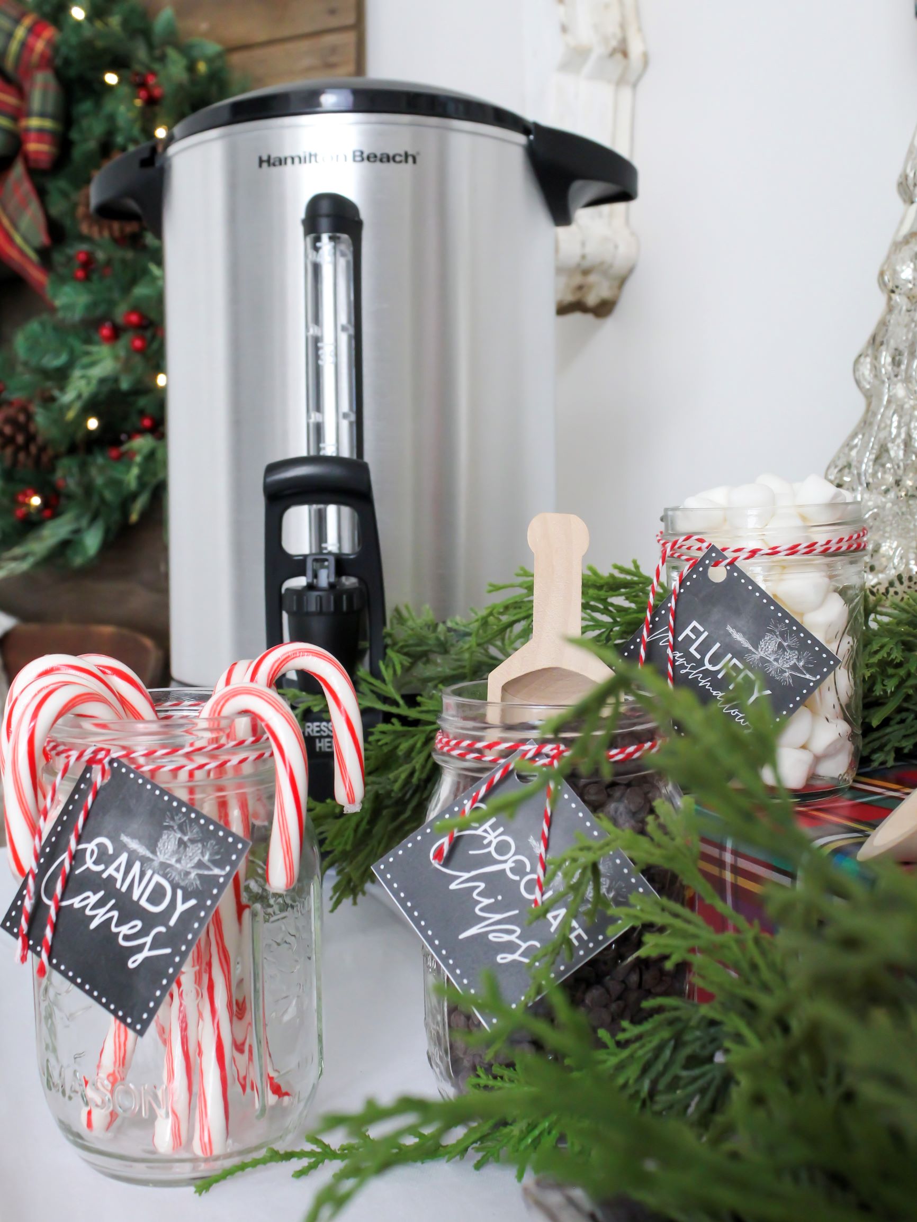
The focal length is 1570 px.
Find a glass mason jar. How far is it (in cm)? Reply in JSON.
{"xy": [264, 968], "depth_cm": 58.7}
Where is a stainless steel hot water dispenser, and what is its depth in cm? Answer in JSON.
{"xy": [356, 334], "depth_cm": 90.7}
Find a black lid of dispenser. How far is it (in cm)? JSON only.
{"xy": [349, 104], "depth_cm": 89.8}
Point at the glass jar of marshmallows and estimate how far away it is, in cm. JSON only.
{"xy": [802, 596], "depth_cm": 68.1}
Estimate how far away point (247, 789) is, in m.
0.58
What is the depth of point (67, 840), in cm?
56.0
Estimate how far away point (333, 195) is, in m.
0.88
